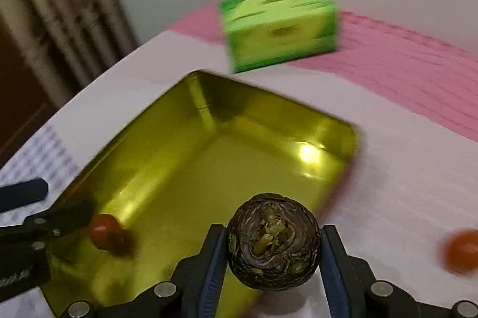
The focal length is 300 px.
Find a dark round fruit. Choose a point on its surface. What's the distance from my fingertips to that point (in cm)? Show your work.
Where the fingertips would meet: pixel (273, 238), depth ≈ 12.9 cm
Dark round fruit: pixel (272, 234), depth ≈ 10.0 cm
Forward = object depth - fingertip depth = 10.0 - 12.9 = -2.9 cm
Right of the fingertips ≈ -0.1 cm
Down from the fingertips ≈ -0.9 cm
Total distance = sqrt(forward^2 + right^2 + down^2) = sqrt((-2.9)^2 + (-0.1)^2 + (-0.9)^2) = 3.0 cm
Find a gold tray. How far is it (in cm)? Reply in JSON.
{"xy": [219, 141], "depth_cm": 27.1}
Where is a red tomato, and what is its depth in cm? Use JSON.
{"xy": [465, 251], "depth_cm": 15.4}
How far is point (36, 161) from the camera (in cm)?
30.4
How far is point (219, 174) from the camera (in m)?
0.248
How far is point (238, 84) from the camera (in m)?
0.255
